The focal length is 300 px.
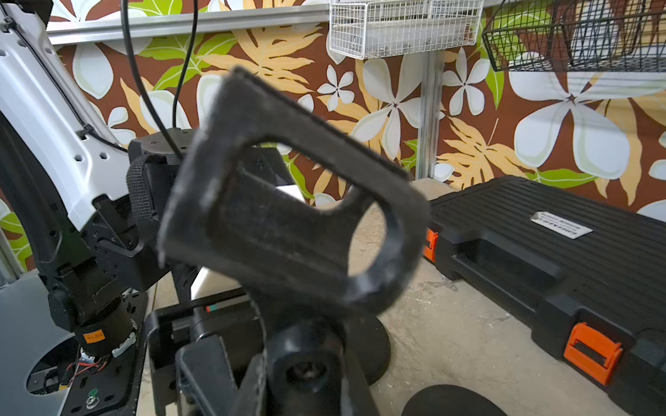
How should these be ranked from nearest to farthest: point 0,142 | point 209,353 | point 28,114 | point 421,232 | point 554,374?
point 421,232
point 209,353
point 28,114
point 0,142
point 554,374

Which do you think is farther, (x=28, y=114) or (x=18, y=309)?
(x=18, y=309)

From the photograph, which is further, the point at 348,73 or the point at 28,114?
the point at 348,73

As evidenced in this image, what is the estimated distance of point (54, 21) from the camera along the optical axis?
0.452 metres

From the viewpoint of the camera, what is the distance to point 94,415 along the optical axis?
0.318m

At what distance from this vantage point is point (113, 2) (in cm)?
47.9

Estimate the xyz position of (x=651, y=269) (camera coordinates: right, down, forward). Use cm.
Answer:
(36.1, 6.4, 39.4)

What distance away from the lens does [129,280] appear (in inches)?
9.11

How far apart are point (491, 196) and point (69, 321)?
66.2 centimetres

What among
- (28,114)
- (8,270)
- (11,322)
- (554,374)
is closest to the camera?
(28,114)

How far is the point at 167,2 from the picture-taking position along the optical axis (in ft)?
1.685

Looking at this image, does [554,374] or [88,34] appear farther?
[88,34]

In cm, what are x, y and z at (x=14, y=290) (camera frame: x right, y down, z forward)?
(-61.3, 14.8, 50.6)

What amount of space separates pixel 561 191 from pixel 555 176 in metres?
0.056

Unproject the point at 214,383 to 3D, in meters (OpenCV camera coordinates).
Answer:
(-0.053, 0.073, 0.129)

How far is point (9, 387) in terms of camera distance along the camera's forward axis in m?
0.346

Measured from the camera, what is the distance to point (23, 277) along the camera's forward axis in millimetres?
541

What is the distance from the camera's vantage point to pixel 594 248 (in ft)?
1.417

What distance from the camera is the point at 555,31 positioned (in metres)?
0.549

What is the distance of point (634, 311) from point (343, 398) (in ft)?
1.301

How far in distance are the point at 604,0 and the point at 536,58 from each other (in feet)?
0.399

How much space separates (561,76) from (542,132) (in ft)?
0.311

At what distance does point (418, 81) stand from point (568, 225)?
487mm
